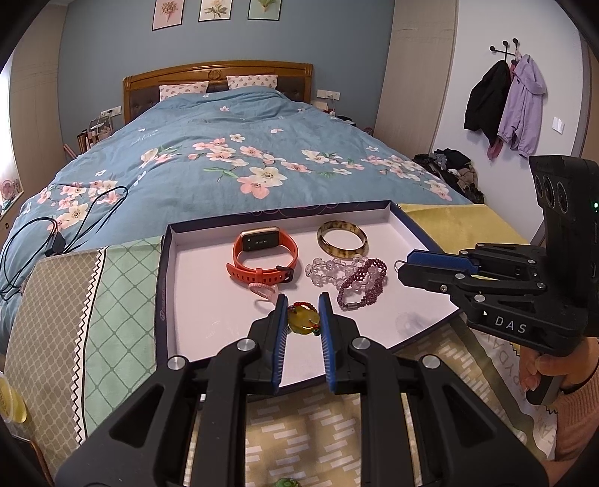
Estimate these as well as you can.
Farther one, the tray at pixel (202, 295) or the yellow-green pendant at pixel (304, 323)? tray
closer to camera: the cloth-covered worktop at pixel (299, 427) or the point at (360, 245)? cloth-covered worktop at pixel (299, 427)
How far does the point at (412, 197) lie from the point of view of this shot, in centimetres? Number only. 59.9
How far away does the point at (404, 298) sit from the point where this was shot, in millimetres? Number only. 220
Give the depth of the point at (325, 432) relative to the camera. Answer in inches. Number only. 4.7
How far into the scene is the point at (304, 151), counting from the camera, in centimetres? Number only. 82.7
